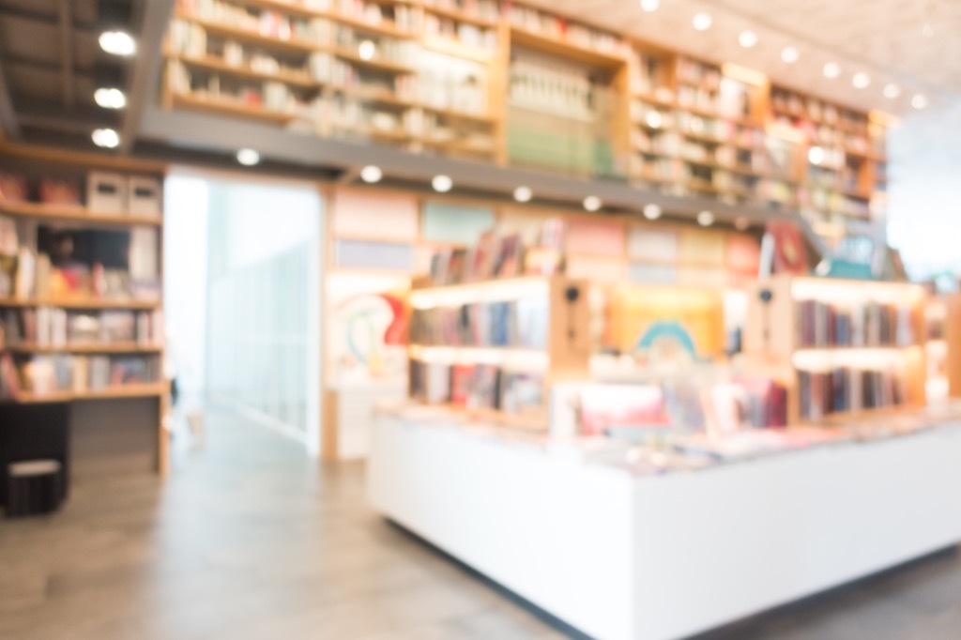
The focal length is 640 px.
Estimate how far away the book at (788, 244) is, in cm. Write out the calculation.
Opposite edges: (788, 222), (788, 273)
True size ≈ 29.1 cm
Size in pixels = 273 − 222 = 51 px
Depth = focal length × true size ÷ size in pixels = 640 × 29.1 ÷ 51 = 365.2 cm
